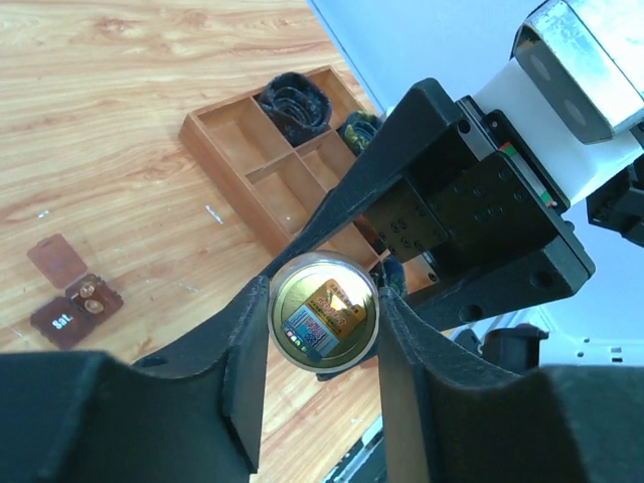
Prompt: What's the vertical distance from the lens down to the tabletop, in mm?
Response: The lens's height over the tabletop is 387 millimetres.

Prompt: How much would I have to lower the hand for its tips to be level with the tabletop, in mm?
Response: The fingertips are 266 millimetres off the tabletop.

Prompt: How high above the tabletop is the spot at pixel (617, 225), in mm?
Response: Measured up from the tabletop, the spot at pixel (617, 225) is at 314 millimetres.

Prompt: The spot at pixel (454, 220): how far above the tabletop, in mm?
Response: Measured up from the tabletop, the spot at pixel (454, 220) is at 285 millimetres.

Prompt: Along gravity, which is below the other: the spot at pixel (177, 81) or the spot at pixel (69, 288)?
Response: The one that's lower is the spot at pixel (177, 81).

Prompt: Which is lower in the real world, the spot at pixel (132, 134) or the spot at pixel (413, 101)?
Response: Of the spot at pixel (132, 134) and the spot at pixel (413, 101), the spot at pixel (132, 134) is lower.

